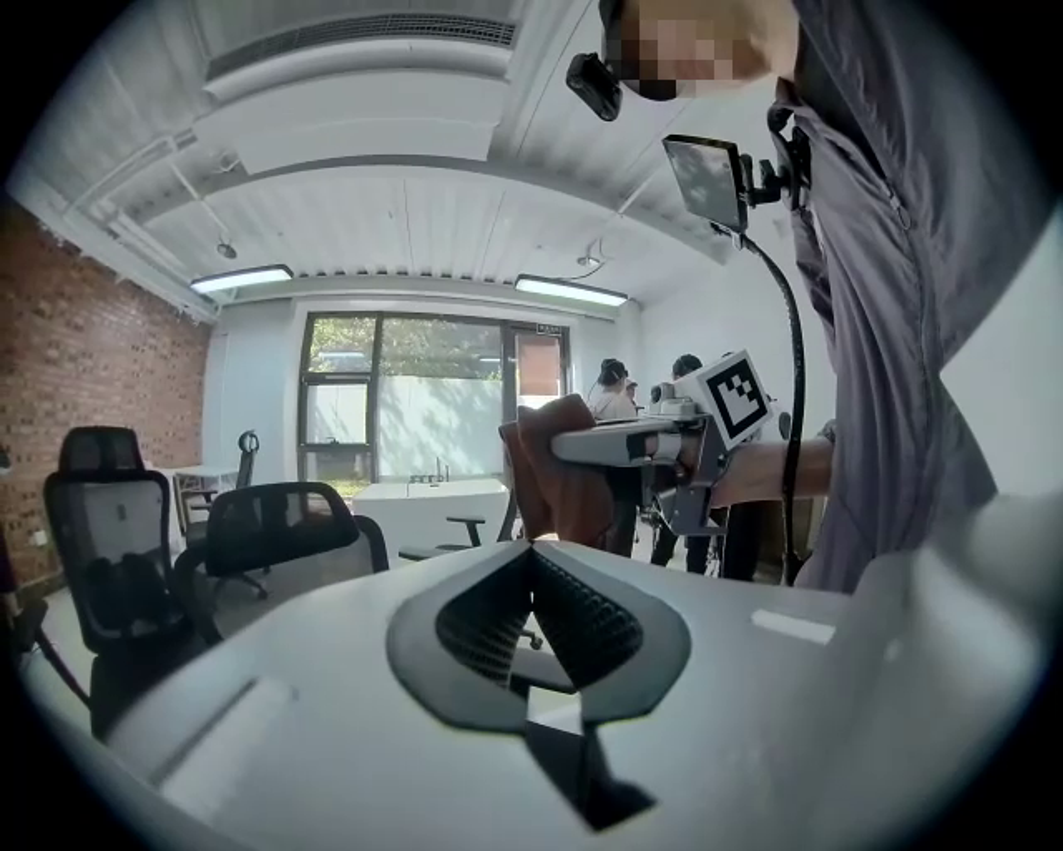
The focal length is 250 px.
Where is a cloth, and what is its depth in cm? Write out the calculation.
Position in the image: (562, 497)
Edge pixels: (513, 489), (597, 469)
Size in pixels = √((597 − 513)² + (489 − 469)²) = 86 px
Actual size ≈ 7.3 cm
Distance from the camera = focal length × actual size / size in pixels = 250 × 7.3 / 86 = 21.2 cm
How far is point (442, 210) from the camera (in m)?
1.661
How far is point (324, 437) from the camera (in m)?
2.528
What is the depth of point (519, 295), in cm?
299.2
